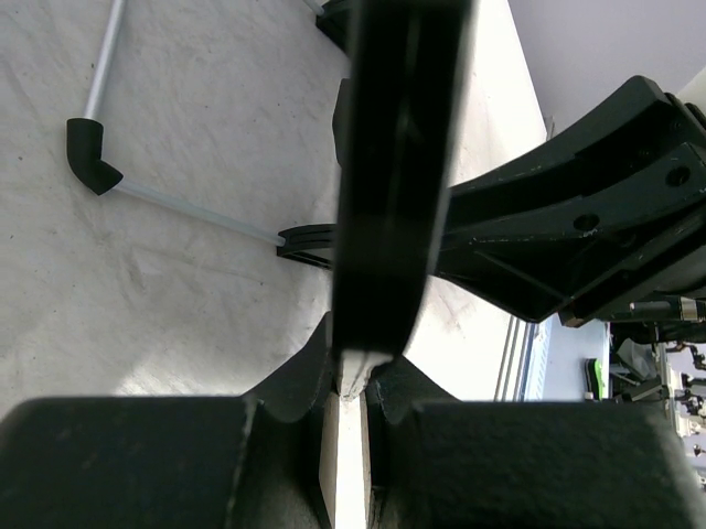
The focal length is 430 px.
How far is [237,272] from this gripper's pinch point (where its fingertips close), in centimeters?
7.2

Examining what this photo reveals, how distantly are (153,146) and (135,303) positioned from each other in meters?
0.06

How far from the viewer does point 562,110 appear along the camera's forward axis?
0.76 m

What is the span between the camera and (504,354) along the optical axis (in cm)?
46.5

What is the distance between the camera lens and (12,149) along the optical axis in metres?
0.13

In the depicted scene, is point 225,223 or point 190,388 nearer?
point 190,388

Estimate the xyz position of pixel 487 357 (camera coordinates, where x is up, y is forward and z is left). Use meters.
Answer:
(-0.085, 0.425, -0.129)

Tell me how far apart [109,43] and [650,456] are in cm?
19.7

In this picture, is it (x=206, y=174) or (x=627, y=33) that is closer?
(x=206, y=174)

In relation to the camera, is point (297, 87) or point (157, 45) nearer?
point (157, 45)

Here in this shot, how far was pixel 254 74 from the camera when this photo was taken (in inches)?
8.43

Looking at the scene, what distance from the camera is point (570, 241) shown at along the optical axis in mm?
186

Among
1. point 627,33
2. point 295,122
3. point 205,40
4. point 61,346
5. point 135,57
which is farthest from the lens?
point 627,33

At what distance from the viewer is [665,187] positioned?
0.525 feet

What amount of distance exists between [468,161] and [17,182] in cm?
37.2

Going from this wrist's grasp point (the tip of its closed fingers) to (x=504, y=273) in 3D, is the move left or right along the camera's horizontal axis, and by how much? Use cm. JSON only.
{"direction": "right", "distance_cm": 7.3}

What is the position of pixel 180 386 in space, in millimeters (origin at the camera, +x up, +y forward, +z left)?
(-45, 170, 69)

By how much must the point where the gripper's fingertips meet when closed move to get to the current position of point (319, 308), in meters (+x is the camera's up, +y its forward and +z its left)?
(-0.003, 0.089, 0.018)

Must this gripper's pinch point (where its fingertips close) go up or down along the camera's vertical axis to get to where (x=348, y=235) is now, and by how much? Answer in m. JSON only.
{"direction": "up", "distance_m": 0.022}

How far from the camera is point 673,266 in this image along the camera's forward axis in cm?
17.7

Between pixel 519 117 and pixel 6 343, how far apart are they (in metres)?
0.60

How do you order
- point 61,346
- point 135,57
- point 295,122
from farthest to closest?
point 295,122
point 135,57
point 61,346

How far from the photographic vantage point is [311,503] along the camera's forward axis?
67 millimetres

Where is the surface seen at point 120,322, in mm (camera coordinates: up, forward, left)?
(-18, 154, 84)

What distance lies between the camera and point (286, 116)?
0.753 ft

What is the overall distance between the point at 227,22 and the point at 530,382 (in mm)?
484

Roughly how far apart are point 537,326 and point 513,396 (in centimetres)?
12.9
